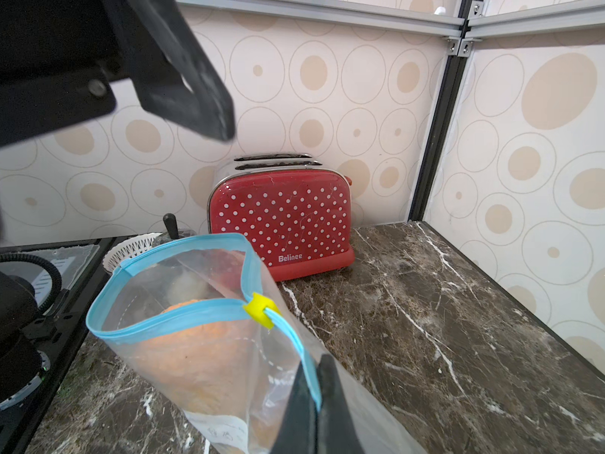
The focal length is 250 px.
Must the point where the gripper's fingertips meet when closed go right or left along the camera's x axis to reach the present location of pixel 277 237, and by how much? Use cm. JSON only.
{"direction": "left", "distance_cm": 4.6}

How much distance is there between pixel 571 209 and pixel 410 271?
10.80 inches

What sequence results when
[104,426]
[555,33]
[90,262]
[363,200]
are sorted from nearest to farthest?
[104,426] < [555,33] < [90,262] < [363,200]

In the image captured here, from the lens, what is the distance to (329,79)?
0.527 m

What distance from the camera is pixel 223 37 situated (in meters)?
0.457

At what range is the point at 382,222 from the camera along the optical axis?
0.747 metres

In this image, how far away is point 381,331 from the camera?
1.297ft

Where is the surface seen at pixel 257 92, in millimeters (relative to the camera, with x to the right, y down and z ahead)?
(-88, -250, 509)

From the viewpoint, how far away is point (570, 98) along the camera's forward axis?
37.4 cm

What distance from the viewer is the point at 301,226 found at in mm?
437

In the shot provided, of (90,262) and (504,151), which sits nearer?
(504,151)

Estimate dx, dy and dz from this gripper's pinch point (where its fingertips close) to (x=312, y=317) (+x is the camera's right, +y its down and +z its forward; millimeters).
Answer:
(13, 88, 321)

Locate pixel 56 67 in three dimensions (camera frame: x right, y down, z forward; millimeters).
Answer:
(-97, -59, 106)

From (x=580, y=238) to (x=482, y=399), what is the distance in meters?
0.294

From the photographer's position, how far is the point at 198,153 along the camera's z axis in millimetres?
540

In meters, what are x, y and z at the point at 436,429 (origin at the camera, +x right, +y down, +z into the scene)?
(0.157, 0.220, 0.288)

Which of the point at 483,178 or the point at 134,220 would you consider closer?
the point at 483,178

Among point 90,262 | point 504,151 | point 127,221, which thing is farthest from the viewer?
point 127,221

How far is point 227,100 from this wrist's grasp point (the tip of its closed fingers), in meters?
0.092

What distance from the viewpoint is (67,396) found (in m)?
0.322

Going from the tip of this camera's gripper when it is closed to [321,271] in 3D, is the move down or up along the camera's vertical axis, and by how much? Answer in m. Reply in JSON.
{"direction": "down", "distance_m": 0.028}

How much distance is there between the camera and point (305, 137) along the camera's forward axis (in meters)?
0.573

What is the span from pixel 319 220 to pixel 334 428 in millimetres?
386

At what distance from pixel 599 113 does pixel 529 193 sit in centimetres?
14.2

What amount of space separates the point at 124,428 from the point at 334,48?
25.06 inches

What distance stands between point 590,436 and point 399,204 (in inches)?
21.14

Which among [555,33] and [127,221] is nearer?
[555,33]
